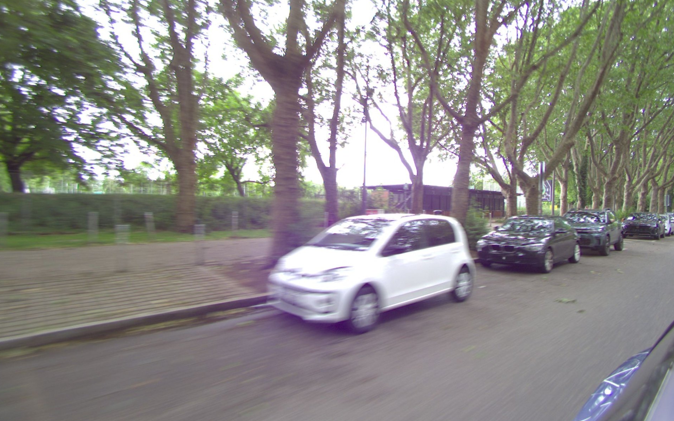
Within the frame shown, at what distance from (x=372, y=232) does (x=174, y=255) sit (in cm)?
549

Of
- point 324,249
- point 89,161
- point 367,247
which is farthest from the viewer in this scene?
point 89,161

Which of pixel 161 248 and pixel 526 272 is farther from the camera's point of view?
pixel 161 248

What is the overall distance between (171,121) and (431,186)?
25.7m

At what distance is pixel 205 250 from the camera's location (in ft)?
32.6

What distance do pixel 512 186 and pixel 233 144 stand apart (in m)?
24.3

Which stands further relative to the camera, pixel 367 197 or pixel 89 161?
pixel 89 161

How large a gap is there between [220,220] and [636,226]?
24.5 metres

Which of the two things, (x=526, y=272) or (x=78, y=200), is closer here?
(x=526, y=272)

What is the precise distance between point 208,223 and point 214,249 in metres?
5.09

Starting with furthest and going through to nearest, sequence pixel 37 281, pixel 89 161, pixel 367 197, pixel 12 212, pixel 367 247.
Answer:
1. pixel 89 161
2. pixel 367 197
3. pixel 12 212
4. pixel 37 281
5. pixel 367 247

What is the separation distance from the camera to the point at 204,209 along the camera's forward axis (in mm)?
14636

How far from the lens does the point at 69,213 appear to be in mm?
12820

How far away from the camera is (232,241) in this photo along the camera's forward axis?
1202 centimetres

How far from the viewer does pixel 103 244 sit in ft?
33.5

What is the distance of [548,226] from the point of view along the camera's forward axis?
34.3ft

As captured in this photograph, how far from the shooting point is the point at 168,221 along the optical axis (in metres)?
14.6

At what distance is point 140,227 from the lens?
13.5 metres

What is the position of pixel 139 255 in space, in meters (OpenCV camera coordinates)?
(-5.01, 1.08, 8.84)

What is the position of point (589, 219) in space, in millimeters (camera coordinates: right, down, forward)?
(10832, 358, 15180)

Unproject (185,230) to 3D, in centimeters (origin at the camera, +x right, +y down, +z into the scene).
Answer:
(-562, 71, 1299)

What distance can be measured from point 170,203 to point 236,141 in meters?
9.54

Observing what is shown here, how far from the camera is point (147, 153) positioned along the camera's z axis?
2552 centimetres
